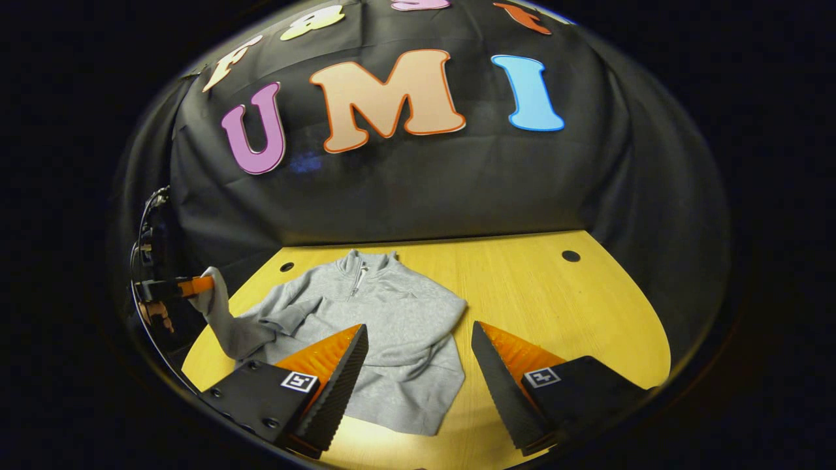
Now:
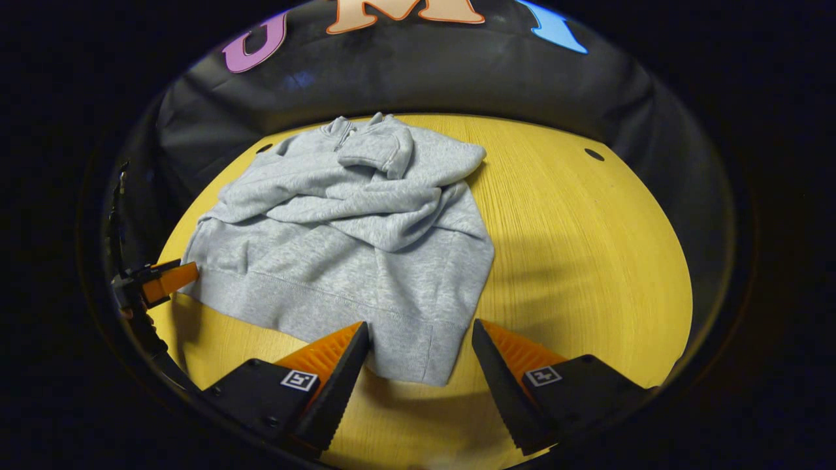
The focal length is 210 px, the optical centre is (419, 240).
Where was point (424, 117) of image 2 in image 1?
[422, 249]
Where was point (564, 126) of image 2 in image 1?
[544, 229]
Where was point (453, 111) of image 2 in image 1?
[445, 238]
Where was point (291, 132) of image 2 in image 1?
[309, 254]
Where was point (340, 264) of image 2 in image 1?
[374, 391]
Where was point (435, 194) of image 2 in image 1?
[427, 355]
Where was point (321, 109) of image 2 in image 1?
[334, 236]
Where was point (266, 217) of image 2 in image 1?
hidden
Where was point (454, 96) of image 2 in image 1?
[444, 225]
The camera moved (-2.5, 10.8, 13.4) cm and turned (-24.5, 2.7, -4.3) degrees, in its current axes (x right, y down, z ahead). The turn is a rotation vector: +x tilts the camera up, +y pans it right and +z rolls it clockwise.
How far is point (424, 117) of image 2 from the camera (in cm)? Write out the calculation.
In image 1: (422, 249)
Lens distortion: too large to triangulate
Depth by eye ≈ 42.1 cm
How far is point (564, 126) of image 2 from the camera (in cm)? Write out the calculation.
In image 1: (544, 229)
Lens distortion: too large to triangulate
Depth by eye ≈ 38.4 cm
